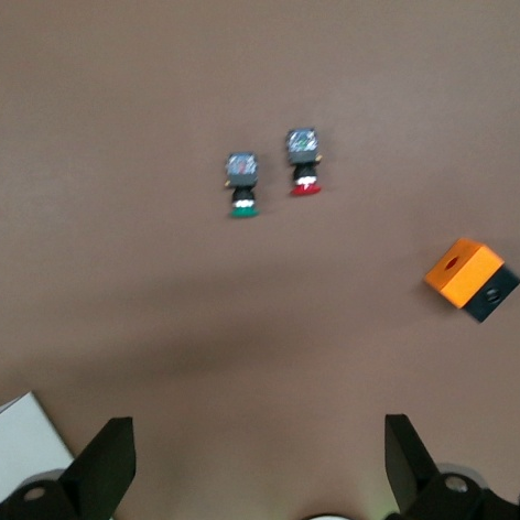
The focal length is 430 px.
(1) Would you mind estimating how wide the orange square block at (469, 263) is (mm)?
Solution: approximately 75 mm
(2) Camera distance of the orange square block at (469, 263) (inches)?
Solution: approximately 19.4 in
